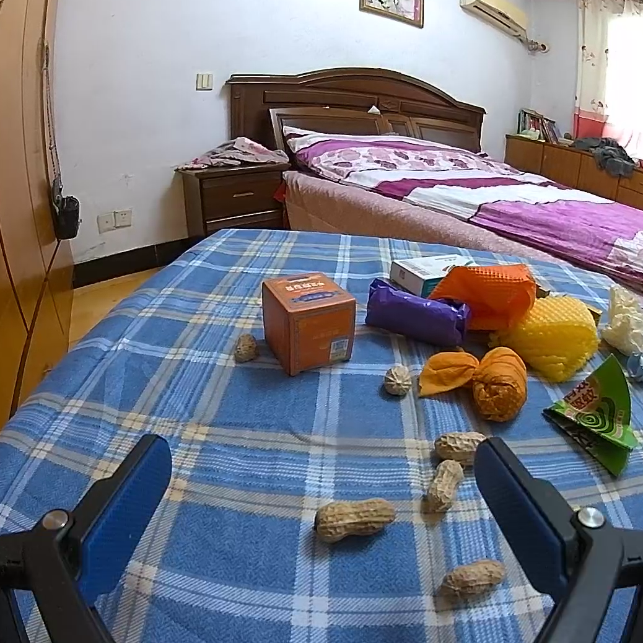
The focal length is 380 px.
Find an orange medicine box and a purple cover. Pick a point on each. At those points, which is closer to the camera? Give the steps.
Orange medicine box: at (310, 314), depth ≈ 21.7 cm
Purple cover: at (438, 322), depth ≈ 25.0 cm
Comparison: 21.7 < 25.0
Closer: orange medicine box
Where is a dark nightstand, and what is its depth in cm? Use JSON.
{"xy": [221, 196], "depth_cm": 157.5}
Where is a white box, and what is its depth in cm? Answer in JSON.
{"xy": [417, 275], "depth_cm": 32.8}
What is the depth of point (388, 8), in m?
1.815
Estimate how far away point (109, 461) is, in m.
0.162
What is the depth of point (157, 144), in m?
1.598
